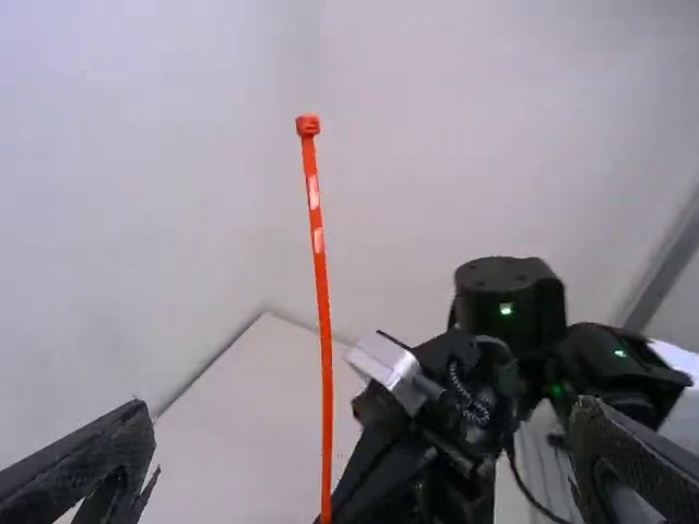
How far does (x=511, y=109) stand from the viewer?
2.696 ft

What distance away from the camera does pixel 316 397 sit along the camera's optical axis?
884mm

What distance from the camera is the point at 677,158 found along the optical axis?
0.780 m

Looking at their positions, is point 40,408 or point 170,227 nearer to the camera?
point 40,408

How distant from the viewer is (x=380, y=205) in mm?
952

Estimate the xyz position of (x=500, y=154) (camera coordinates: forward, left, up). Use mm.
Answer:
(854, -285, 224)

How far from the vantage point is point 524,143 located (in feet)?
2.742

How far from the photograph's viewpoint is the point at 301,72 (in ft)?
2.833

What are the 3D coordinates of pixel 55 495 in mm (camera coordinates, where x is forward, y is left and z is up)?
(65, 47, -35)

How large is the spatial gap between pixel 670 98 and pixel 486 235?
15.70 inches

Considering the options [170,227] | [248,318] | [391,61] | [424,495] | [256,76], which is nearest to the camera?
[424,495]

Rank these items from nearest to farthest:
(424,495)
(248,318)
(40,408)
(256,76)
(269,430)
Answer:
(424,495), (40,408), (256,76), (269,430), (248,318)

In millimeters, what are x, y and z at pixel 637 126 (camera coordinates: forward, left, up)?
(778, -513, 258)

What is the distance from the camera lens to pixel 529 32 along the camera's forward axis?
30.39 inches

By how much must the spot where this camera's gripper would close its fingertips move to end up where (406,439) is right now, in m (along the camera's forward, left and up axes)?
(0.160, -0.028, -0.069)

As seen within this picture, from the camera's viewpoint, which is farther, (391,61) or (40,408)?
(391,61)

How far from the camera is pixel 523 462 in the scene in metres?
0.854

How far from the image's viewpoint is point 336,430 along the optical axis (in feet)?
2.675

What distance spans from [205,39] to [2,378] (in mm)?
455

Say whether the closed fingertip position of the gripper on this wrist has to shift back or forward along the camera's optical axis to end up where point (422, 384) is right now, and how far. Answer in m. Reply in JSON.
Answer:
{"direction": "forward", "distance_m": 0.133}

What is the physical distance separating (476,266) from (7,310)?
43.4cm

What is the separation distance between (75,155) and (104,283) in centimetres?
16.7

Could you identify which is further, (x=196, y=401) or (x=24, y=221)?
(x=196, y=401)

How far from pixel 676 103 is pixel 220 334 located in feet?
3.199

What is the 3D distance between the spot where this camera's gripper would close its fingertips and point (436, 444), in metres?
0.171

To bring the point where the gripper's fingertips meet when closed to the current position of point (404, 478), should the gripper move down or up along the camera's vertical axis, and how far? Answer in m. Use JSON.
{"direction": "down", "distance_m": 0.085}
